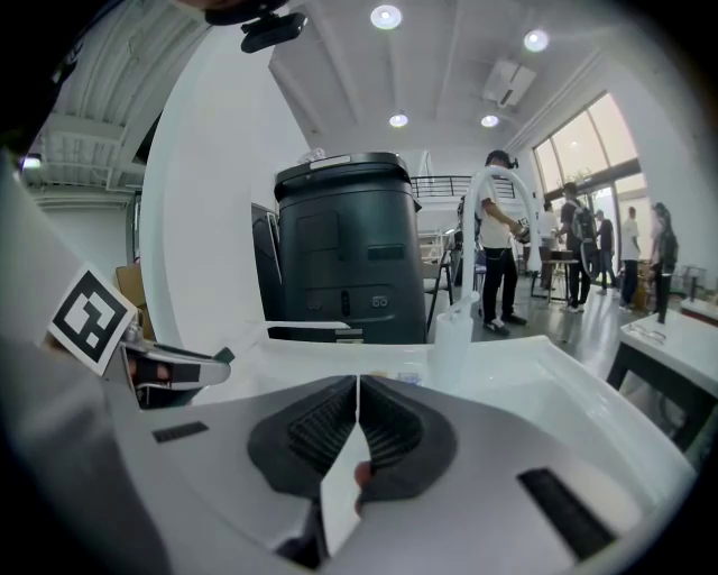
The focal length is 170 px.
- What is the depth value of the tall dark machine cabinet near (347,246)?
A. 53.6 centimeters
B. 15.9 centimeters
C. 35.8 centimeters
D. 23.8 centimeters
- A
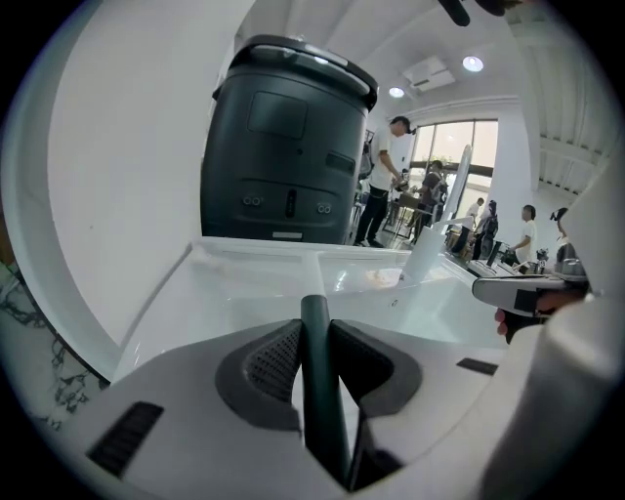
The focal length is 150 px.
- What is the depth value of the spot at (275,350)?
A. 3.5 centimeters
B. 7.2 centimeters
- B
